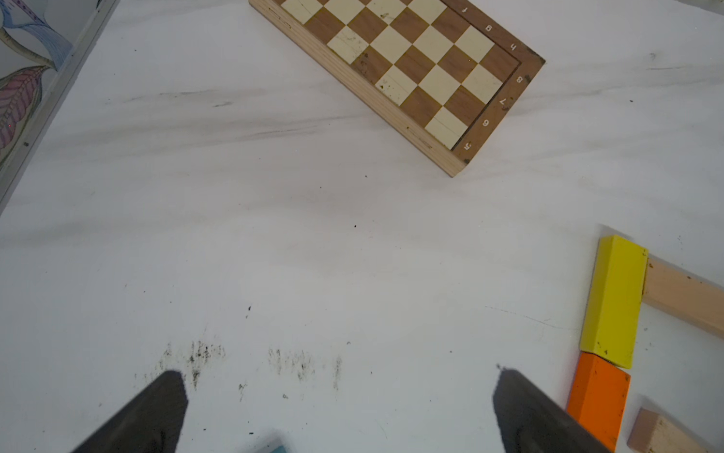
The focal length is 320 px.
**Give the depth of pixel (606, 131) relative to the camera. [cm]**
30.9

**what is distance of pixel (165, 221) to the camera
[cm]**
24.0

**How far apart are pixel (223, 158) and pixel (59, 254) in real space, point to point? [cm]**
13.3

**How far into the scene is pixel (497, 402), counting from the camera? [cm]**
10.3

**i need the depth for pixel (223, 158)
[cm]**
25.5

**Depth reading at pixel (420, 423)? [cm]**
23.9

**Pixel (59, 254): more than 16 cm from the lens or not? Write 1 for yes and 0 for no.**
1

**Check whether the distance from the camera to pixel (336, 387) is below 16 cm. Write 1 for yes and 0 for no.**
0

